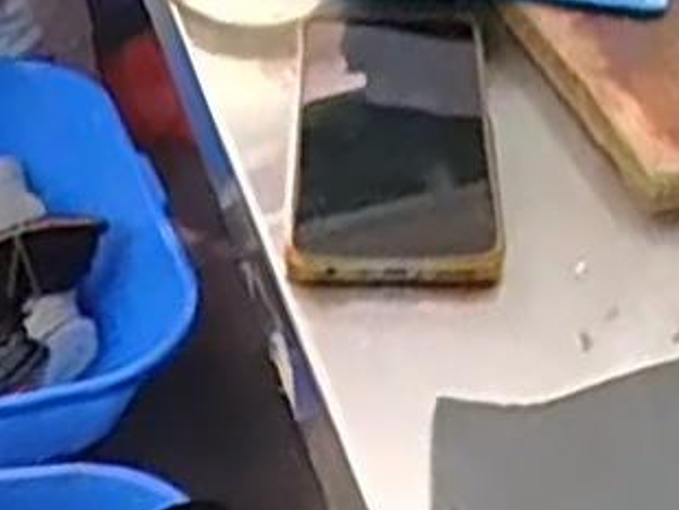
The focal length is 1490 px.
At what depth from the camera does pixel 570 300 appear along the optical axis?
50.3 cm

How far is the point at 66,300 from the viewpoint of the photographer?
4.748 feet

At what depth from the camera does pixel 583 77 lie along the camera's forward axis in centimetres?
57.4

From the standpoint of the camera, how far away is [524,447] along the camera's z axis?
1.449 ft

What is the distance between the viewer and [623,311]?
1.638ft

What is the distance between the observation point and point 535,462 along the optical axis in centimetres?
43.4

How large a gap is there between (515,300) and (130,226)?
0.955m

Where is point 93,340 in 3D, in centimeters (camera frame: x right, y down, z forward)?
(-24.1, 8.3, 146.1)

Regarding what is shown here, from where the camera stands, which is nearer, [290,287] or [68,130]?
[290,287]

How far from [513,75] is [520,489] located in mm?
235

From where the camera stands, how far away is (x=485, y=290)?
50.7cm

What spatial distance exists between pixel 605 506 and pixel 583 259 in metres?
0.124

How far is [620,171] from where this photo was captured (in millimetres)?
547

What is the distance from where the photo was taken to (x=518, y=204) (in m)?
0.539

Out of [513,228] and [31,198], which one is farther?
[31,198]

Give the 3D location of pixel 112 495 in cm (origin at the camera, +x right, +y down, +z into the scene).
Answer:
(-17.6, 18.6, 116.5)

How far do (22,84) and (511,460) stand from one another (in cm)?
122.1

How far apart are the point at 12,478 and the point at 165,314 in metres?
0.332

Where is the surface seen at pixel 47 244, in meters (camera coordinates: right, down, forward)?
(-0.280, -0.011, 1.428)

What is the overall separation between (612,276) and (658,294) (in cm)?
1.7
